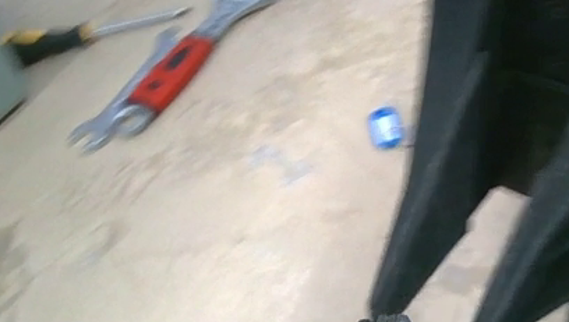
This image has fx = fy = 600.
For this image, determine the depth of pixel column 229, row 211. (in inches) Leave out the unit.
19.9
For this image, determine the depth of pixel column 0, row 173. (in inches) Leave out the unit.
22.6
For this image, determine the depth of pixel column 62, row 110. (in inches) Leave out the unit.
24.3
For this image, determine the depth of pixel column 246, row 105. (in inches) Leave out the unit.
23.0
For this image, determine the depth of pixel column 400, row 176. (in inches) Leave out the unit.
19.7
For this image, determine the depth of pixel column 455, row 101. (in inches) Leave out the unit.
6.7
